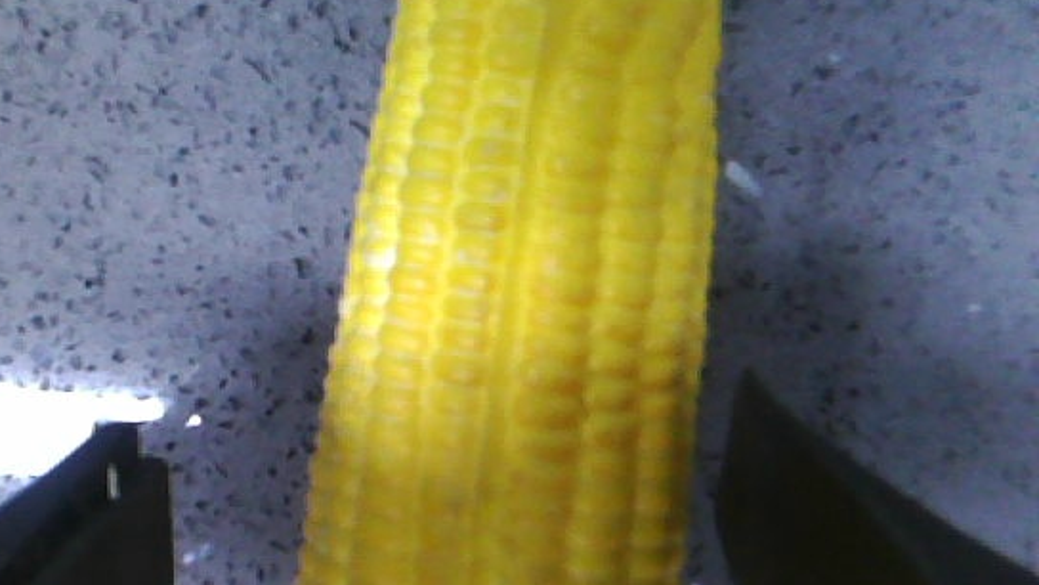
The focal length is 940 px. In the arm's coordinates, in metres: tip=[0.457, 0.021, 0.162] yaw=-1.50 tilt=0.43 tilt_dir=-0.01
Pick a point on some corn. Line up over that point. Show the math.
Corn: at (497, 517)
Going straight down, the gripper lands at: (446, 484)
Offset right in the image ≈ 0.006 m
Offset up in the image ≈ -0.002 m
Image right, in the arm's axes = (cos(yaw), sin(yaw)) = (cos(-1.50), sin(-1.50)) = (0.071, -0.997)
Image up, in the arm's axes = (-sin(yaw), cos(yaw)) = (0.997, 0.071)
Move = offset right × image right + offset up × image up = 0.006 × (0.071, -0.997) + (-0.002) × (0.997, 0.071) = (-0.002, -0.006) m
Goal = tip + move = (0.457, 0.021) + (-0.002, -0.006) = (0.455, 0.015) m
Length of the move = √((-0.002)² + (-0.006)²) = 0.006 m
Lined up to begin with (within 0.02 m)? 0.006 < 0.02, so yes
